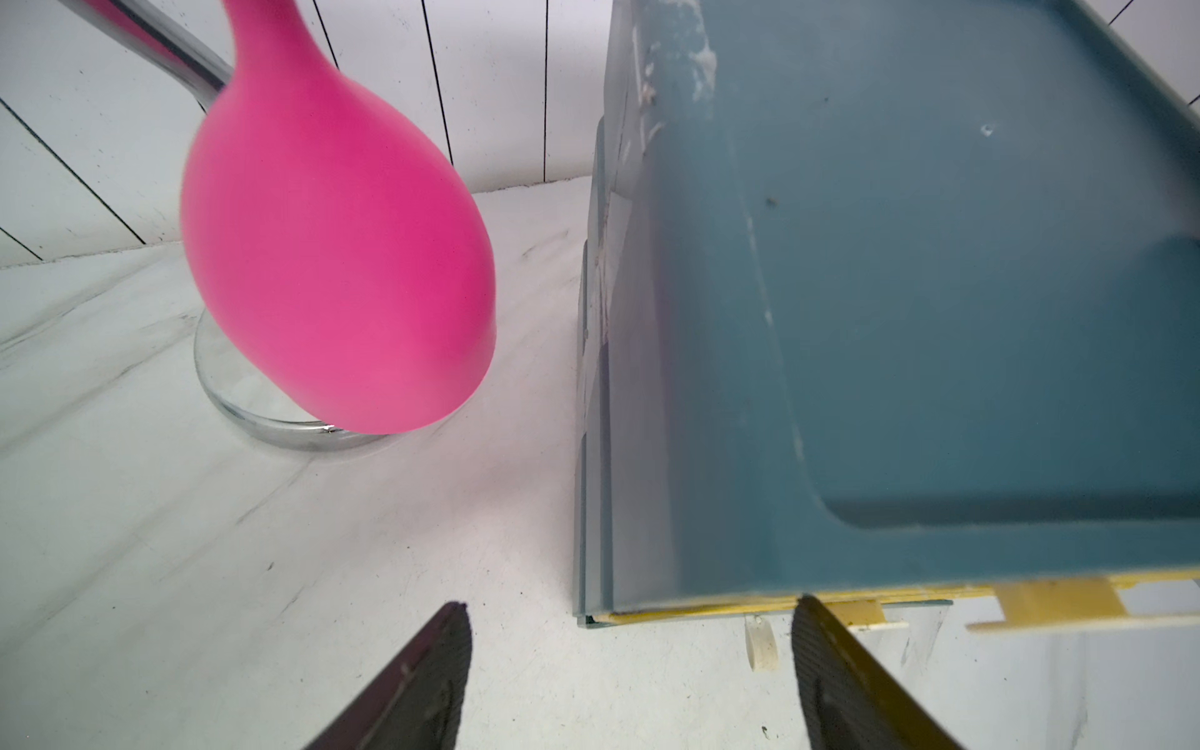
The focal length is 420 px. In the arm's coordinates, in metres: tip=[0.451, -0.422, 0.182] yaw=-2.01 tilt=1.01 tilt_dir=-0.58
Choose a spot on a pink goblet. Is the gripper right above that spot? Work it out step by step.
Pink goblet: at (337, 259)
Where the gripper would land: (554, 626)
Error right in the image ≈ -0.066 m
Error up in the image ≈ 0.061 m
Image right, in the arm's axes = (cos(yaw), sin(yaw)) = (cos(-2.01), sin(-2.01)) = (-0.425, -0.905)
Image up, in the arm's axes = (-sin(yaw), cos(yaw)) = (0.905, -0.425)
Move = error right × image right + error up × image up = -0.066 × (-0.425, -0.905) + 0.061 × (0.905, -0.425) = (0.083, 0.034) m
Target = tip + move = (0.451, -0.422) + (0.083, 0.034) = (0.534, -0.388) m
Distance to move = √(0.083² + 0.034²) = 0.090 m
Lined up (within 0.02 m)? 0.090 ≥ 0.02, so no
